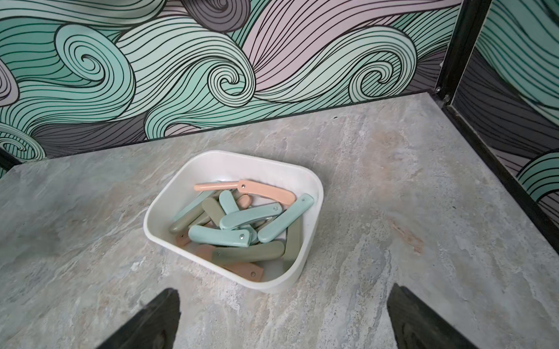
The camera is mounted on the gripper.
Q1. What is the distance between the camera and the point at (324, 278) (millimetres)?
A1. About 276 mm.

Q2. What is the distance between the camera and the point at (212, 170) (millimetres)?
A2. About 404 mm.

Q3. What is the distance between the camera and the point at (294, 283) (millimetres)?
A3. About 280 mm.

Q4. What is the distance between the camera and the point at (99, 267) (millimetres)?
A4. About 350 mm.

